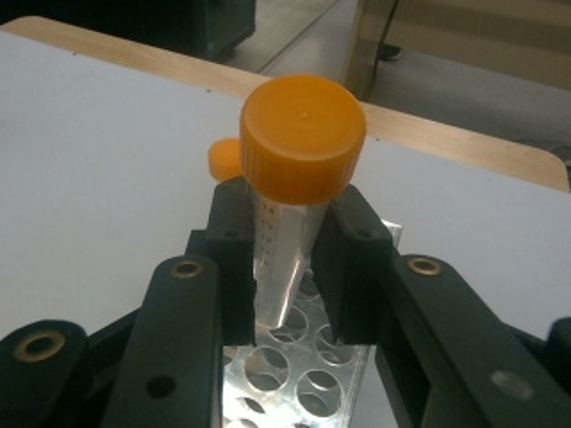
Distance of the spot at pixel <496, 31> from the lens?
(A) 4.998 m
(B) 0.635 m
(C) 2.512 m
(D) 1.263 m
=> D
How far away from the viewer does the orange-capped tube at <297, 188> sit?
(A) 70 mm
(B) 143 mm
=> A
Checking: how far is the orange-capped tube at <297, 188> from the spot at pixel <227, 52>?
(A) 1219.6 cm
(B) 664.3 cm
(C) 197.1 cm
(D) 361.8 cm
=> C
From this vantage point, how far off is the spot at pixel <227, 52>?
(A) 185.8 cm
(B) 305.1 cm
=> A
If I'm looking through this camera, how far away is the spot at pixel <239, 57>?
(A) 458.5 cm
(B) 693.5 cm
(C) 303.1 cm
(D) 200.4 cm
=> D
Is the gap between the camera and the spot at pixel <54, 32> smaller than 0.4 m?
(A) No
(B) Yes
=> A
